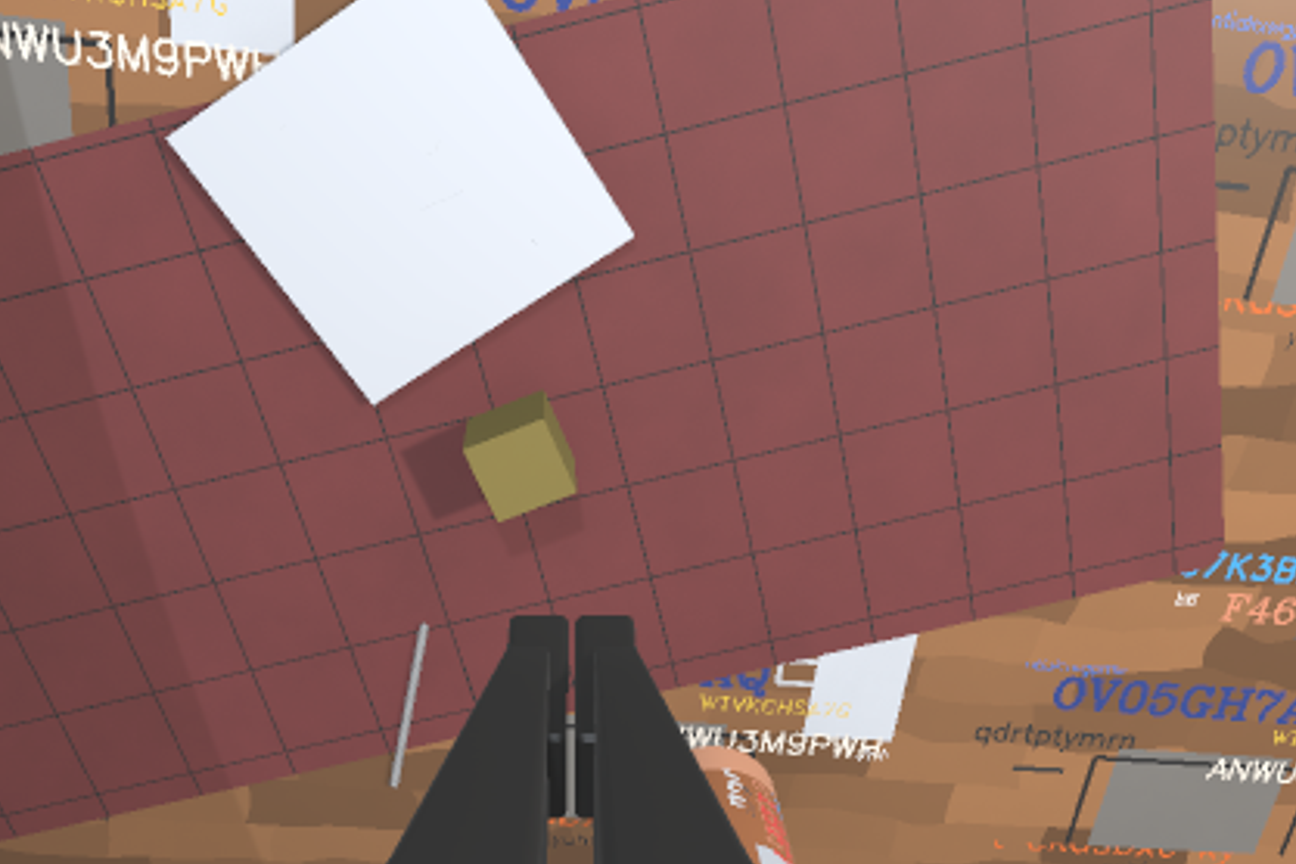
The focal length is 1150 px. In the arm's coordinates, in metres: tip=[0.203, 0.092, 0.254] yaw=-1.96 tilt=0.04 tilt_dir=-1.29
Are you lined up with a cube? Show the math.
Cube: pixel (520, 455)
Spot straight below the gripper: (551, 179)
Error right in the image ≈ -0.010 m
Error up in the image ≈ -0.088 m
Image right, in the arm's axes = (cos(yaw), sin(yaw)) = (cos(-1.96), sin(-1.96)) = (-0.379, -0.925)
Image up, in the arm's axes = (-sin(yaw), cos(yaw)) = (0.925, -0.379)
Move = error right * image right + error up * image up = -0.010 * (-0.379, -0.925) + (-0.088) * (0.925, -0.379) = (-0.078, 0.043) m
Target = tip + move = (0.203, 0.092) + (-0.078, 0.043) = (0.125, 0.135) m
Distance to move = sqrt((-0.078)^2 + 0.043^2) = 0.089 m
Lined up (within 0.02 m)? 0.089 >= 0.02, so no
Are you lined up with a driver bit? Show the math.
Driver bit: pixel (408, 703)
Spot straight below the gripper: (551, 179)
Error right in the image ≈ -0.056 m
Error up in the image ≈ -0.208 m
Image right, in the arm's axes = (cos(yaw), sin(yaw)) = (cos(-1.96), sin(-1.96)) = (-0.379, -0.925)
Image up, in the arm's axes = (-sin(yaw), cos(yaw)) = (0.925, -0.379)
Move = error right * image right + error up * image up = -0.056 * (-0.379, -0.925) + (-0.208) * (0.925, -0.379) = (-0.171, 0.131) m
Target = tip + move = (0.203, 0.092) + (-0.171, 0.131) = (0.032, 0.223) m
Distance to move = sqrt((-0.171)^2 + 0.131^2) = 0.215 m
Lined up (within 0.02 m)? 0.215 >= 0.02, so no
